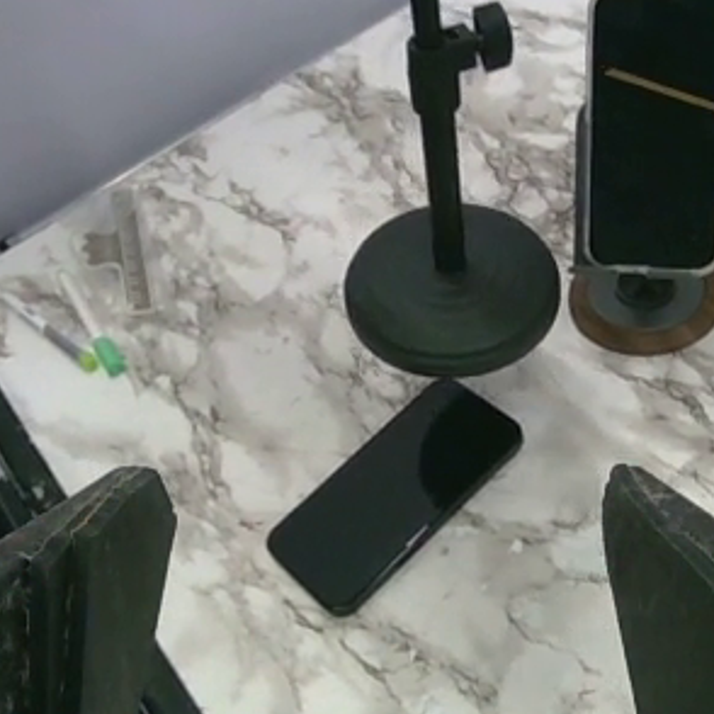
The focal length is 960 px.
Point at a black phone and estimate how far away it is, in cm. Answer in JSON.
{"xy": [353, 533], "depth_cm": 51.6}
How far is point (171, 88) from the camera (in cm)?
83.3
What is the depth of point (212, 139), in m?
0.798
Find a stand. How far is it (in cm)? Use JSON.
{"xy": [462, 309], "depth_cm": 46.7}
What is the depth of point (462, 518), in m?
0.516
